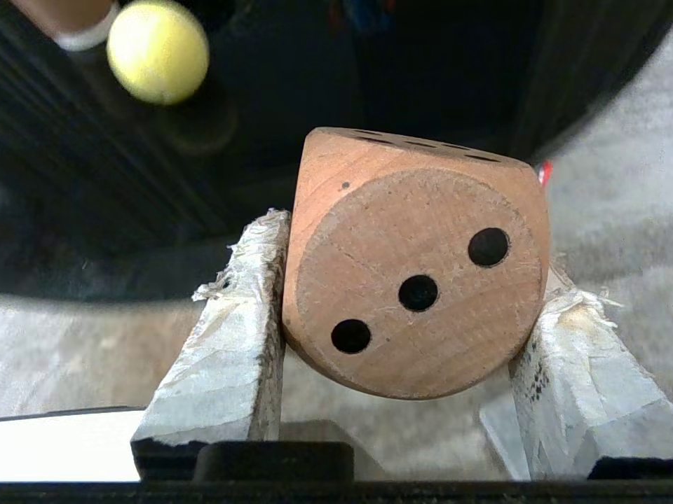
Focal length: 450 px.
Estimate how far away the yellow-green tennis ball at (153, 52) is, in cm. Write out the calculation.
True size ≈ 6.7 cm
Edge pixels: (107, 52), (208, 52)
Apparent size = 208 − 107 = 101 px
Distance = focal length × true size / apparent size = 450 × 6.7 / 101 = 29.9 cm
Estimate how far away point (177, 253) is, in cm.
29.4
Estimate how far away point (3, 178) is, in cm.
33.5
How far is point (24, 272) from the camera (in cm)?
30.2
